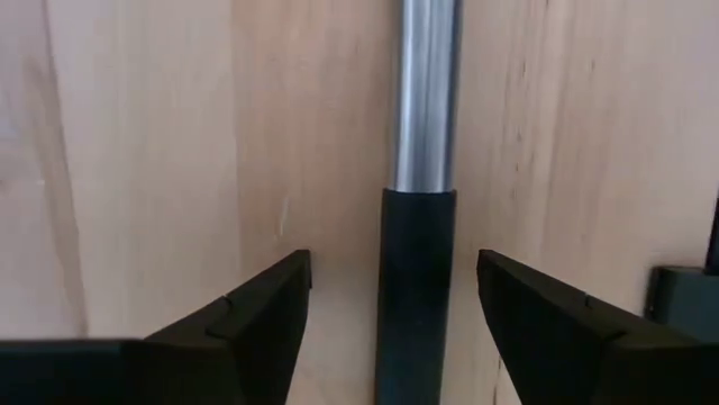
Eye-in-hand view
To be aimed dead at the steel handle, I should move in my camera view up.
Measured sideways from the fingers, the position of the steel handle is 0.006 metres right.
